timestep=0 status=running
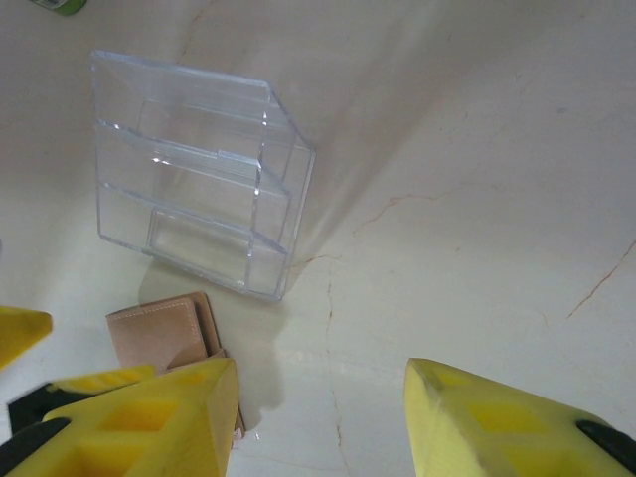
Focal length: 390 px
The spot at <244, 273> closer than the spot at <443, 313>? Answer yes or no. no
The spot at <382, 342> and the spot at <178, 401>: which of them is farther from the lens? the spot at <382, 342>
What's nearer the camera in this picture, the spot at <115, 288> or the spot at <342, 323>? the spot at <342, 323>
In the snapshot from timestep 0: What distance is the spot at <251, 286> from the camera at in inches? 9.8 in
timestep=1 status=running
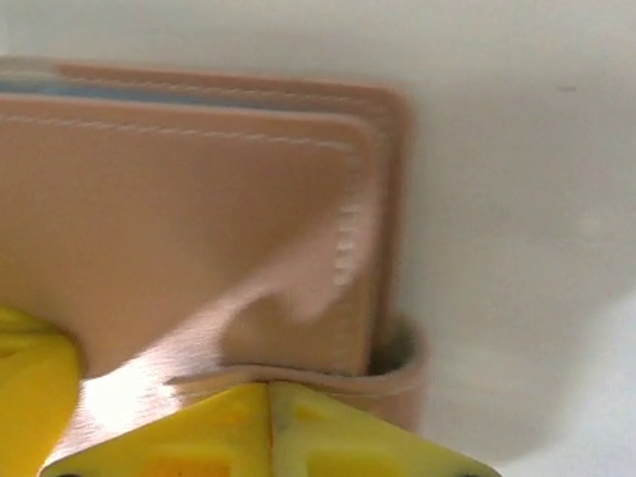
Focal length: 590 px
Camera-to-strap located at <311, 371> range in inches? 3.7 in
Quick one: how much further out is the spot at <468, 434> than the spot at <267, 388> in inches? 1.1 in
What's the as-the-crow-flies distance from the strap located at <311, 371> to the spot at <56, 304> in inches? 1.8 in
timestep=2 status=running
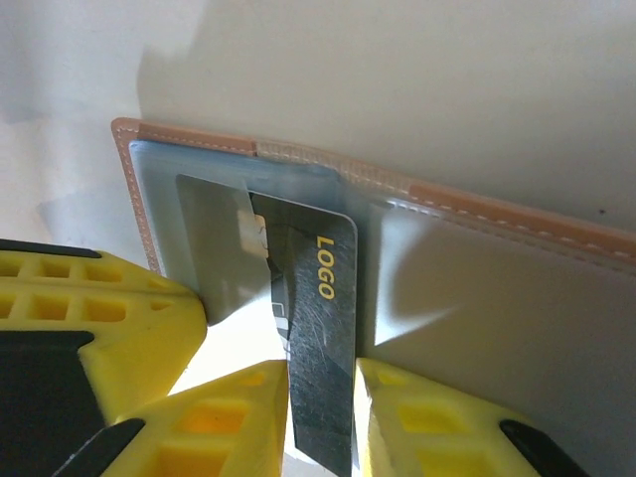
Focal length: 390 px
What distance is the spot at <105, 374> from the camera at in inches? 3.5 in
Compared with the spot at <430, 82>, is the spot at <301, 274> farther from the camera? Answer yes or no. yes
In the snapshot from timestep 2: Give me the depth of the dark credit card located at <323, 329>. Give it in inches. 3.7 in
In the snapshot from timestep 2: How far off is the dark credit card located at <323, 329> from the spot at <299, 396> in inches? 1.1 in
